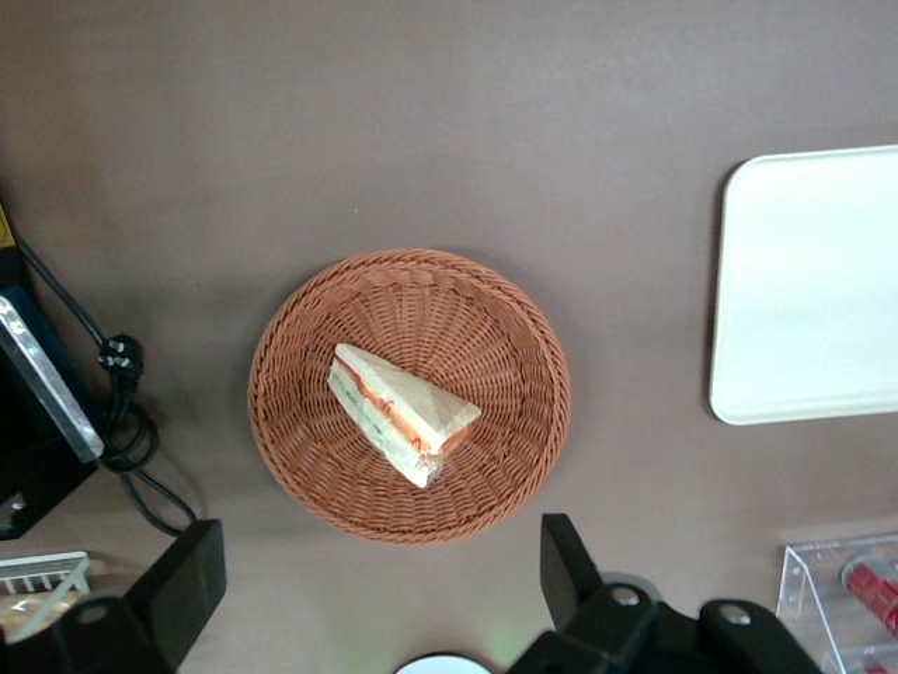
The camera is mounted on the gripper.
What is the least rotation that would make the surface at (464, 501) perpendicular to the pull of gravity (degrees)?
roughly 57°
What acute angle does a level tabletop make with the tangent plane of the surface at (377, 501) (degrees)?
roughly 55°
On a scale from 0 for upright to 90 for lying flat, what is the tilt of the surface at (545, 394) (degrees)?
roughly 25°
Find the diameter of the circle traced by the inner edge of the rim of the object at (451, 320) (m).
roughly 0.272 m
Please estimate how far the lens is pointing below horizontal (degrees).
roughly 73°
